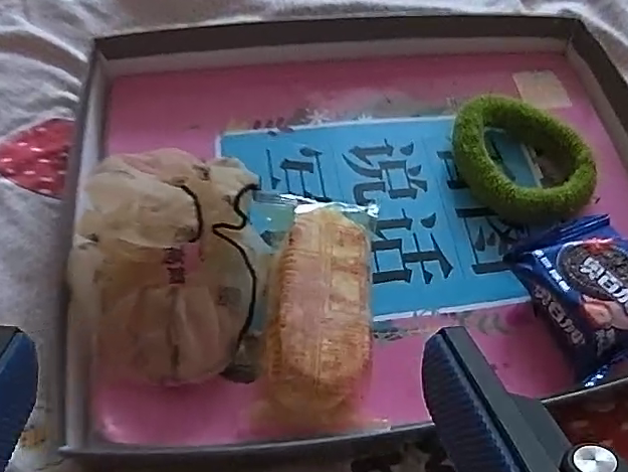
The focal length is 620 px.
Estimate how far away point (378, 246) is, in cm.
28.8
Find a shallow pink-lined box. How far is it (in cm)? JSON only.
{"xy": [136, 96], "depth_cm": 35.4}
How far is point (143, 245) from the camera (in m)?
0.247
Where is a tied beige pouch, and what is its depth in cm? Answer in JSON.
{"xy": [161, 267], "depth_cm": 24.7}
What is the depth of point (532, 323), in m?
0.259
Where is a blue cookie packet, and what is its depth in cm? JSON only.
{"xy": [593, 292], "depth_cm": 23.6}
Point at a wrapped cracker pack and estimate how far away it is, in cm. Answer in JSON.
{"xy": [322, 307], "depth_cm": 23.9}
